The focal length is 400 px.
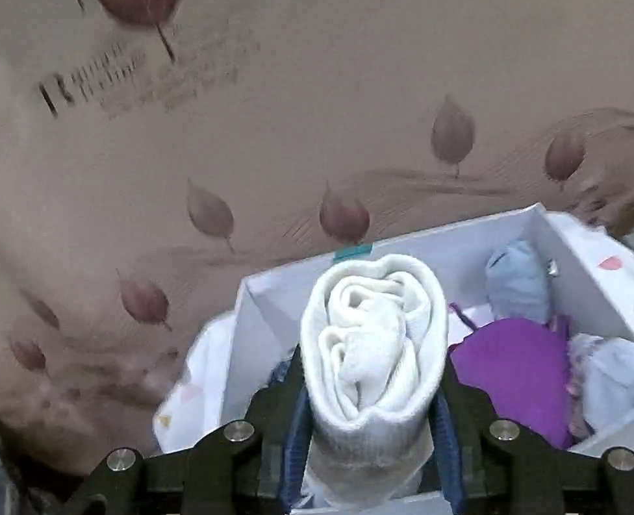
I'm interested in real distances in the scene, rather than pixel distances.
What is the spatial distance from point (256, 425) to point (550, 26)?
43.6 centimetres

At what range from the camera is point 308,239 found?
0.510 m

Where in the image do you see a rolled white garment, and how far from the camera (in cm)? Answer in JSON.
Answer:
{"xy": [372, 364], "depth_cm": 10.1}

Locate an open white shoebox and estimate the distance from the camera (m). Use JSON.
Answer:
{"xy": [629, 292], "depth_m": 0.342}

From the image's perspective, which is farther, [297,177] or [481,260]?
[297,177]

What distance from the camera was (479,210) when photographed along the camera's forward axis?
19.67 inches

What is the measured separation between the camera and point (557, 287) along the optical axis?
33.4cm

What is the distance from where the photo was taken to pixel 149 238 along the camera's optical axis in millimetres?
471

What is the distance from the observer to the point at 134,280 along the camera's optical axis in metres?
0.496

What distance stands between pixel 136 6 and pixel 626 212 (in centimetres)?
69.4

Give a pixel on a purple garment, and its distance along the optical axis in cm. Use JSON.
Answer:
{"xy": [518, 376], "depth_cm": 22.1}

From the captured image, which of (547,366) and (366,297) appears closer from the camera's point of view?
(366,297)

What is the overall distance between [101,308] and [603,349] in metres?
0.557

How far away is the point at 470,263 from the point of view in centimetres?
37.2

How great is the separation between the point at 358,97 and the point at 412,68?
62 mm

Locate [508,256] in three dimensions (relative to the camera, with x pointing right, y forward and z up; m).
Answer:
(0.171, 0.330, 0.001)

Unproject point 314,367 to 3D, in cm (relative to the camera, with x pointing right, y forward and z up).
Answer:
(-0.1, 10.4, -2.9)

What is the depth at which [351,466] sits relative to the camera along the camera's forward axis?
103 mm

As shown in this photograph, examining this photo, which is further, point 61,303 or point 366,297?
point 61,303

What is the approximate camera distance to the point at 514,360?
0.756ft
